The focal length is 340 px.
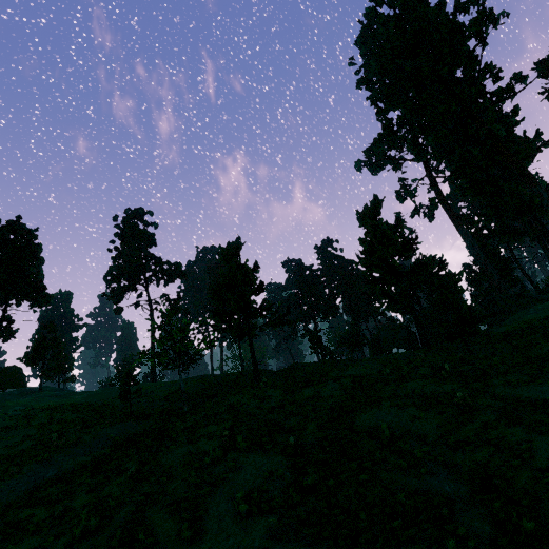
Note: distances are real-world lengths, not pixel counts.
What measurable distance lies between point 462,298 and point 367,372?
9.06 metres

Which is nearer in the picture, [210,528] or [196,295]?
[210,528]

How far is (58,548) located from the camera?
34.6 ft

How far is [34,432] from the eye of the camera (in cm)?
2559

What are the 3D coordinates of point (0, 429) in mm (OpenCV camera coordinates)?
(-20288, 11455, 26841)

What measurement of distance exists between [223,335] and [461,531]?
73.3m

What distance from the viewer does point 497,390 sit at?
1430cm

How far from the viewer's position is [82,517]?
11.4 m

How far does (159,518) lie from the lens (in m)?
10.7

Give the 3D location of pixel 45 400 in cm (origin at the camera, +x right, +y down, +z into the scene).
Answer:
(-2298, 1269, 3606)

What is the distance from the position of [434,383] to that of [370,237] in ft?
63.5

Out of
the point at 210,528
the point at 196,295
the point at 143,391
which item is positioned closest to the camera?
the point at 210,528

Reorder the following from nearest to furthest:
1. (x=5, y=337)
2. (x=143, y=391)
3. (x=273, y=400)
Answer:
(x=273, y=400), (x=143, y=391), (x=5, y=337)

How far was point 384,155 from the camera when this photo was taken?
60.9 metres

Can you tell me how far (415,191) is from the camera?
55366 millimetres

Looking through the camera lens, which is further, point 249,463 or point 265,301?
point 265,301

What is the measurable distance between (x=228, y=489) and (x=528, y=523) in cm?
801

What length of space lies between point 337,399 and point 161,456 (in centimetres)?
834

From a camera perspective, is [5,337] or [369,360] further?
[5,337]

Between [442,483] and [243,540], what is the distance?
17.8 feet

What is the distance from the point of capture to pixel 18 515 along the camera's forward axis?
13.6 m

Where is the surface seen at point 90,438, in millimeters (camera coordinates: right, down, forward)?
(-10168, 9079, 19765)

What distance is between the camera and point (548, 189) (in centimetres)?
5031
